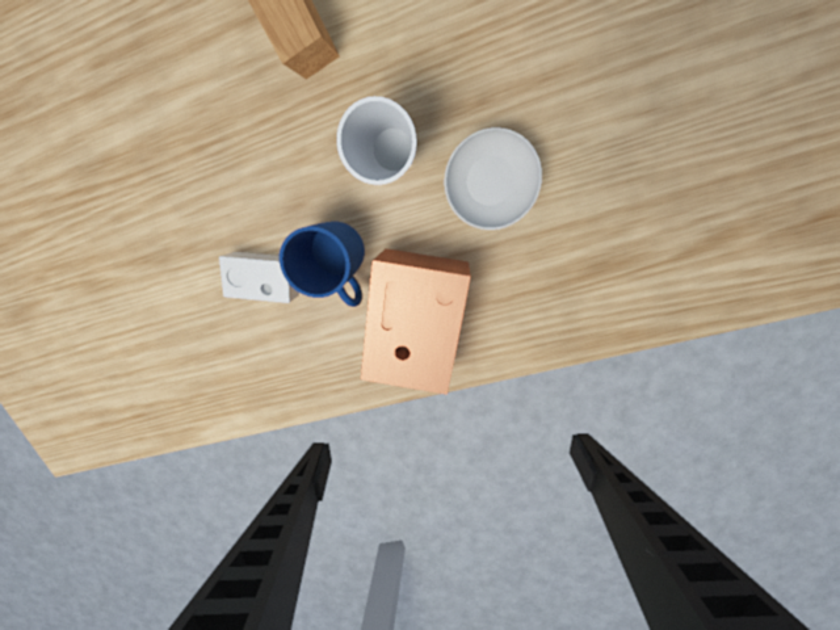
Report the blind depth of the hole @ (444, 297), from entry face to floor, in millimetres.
3
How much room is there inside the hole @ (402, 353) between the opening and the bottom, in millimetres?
27
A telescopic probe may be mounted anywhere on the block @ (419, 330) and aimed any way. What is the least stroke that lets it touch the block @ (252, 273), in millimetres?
104
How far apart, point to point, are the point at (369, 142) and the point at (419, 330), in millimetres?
207
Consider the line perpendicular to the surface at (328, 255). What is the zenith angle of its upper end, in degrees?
0
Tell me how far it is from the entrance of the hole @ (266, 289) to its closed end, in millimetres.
10
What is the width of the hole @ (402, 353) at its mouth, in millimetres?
19
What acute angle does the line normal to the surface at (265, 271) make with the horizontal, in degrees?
90
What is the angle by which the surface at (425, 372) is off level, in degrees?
0
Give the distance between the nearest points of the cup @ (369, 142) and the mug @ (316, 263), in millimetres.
63
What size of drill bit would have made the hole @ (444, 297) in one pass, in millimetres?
18
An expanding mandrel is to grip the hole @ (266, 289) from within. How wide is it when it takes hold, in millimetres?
16
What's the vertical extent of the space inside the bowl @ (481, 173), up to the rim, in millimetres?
25
